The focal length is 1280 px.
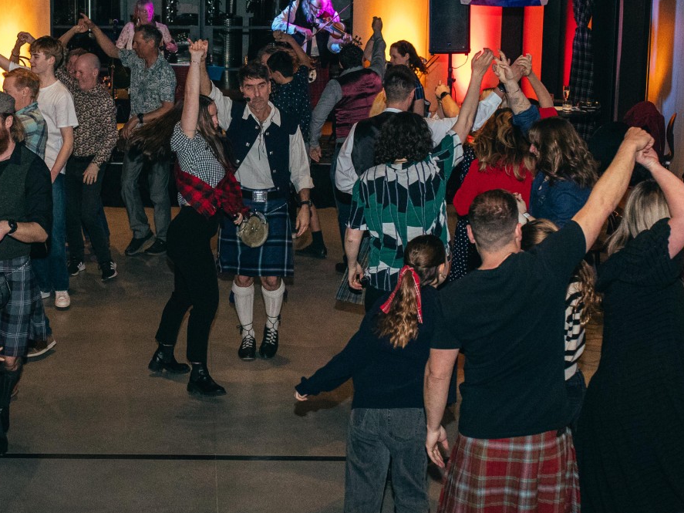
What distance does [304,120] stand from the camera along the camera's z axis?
10.1m

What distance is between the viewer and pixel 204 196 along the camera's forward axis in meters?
6.69

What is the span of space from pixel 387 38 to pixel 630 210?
10.7 m

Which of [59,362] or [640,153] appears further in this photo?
[59,362]

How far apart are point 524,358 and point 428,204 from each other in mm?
2321

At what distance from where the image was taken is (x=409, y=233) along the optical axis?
631 centimetres

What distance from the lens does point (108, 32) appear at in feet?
47.0

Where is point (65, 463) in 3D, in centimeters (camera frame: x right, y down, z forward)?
(-130, 98, 595)

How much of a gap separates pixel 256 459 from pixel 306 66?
4.60m

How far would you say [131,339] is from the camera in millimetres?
7904

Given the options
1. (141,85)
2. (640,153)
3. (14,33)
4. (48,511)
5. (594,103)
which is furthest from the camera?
(14,33)

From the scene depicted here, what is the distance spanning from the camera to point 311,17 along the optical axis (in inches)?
561

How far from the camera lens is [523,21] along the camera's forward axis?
1501 centimetres

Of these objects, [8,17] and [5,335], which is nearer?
[5,335]

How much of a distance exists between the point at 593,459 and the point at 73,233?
555cm

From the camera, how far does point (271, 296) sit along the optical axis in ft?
24.6

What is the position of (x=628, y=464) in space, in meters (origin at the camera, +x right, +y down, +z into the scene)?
(0.98, 0.71, 4.55)

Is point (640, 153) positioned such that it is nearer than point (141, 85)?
Yes

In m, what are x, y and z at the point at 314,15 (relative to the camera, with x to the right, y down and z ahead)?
(-0.31, -2.68, 14.25)

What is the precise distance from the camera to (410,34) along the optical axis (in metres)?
15.3

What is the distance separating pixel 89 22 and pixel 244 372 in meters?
4.47

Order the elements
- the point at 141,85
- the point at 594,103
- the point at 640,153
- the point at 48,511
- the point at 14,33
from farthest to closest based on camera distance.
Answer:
the point at 14,33, the point at 594,103, the point at 141,85, the point at 48,511, the point at 640,153

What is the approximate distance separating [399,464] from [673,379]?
97 centimetres
